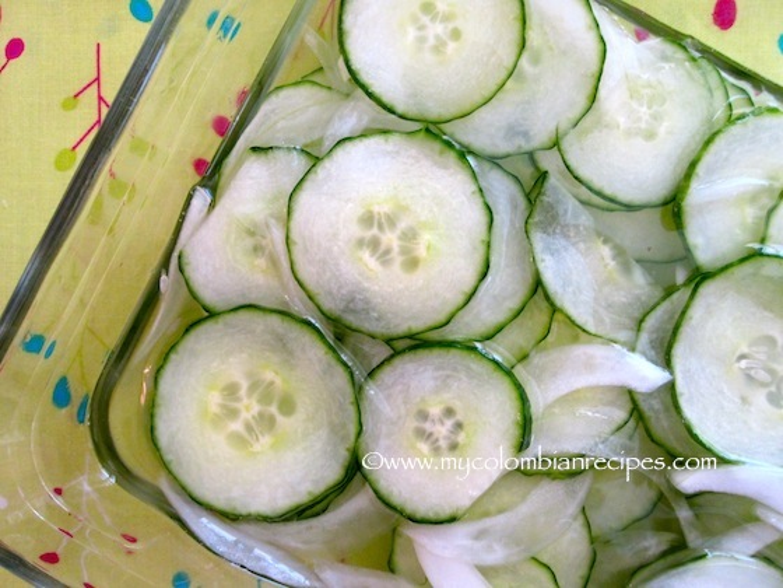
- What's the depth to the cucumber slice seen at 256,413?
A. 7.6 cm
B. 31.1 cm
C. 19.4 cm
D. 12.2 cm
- B
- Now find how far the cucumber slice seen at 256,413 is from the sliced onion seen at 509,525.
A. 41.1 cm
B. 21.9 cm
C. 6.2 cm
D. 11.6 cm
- C
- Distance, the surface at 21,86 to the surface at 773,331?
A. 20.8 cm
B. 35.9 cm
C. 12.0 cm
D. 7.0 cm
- A
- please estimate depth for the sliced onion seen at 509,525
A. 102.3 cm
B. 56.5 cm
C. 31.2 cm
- C
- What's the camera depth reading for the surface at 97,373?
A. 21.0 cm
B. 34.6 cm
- B
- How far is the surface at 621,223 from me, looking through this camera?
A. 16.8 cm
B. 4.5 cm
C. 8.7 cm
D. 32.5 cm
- D
